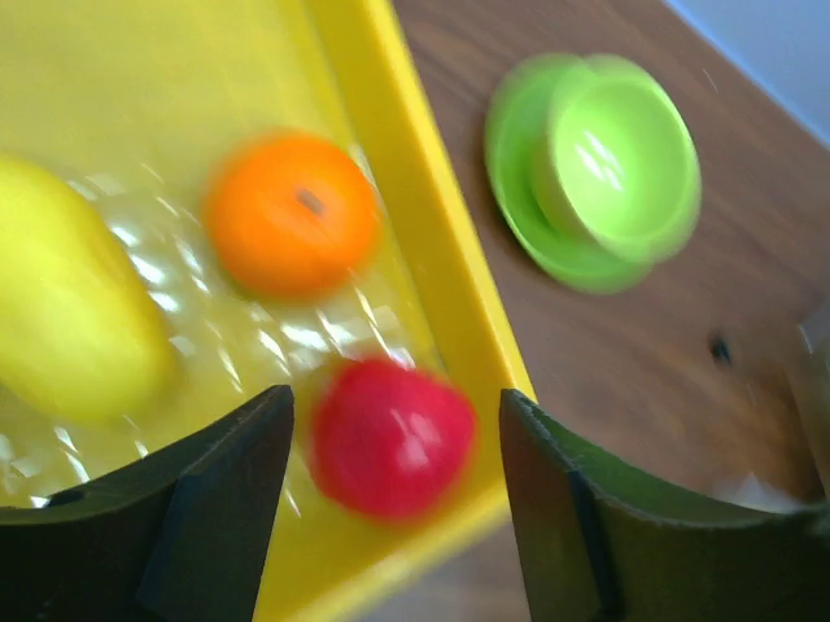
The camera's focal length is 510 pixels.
Input: Point to a red fruit.
Output: [389, 438]
Input: Find an orange fruit. Give the pixel, then the depth in cm.
Output: [292, 214], 21.1 centimetres
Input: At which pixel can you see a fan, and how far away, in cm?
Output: I don't see any fan in this image.
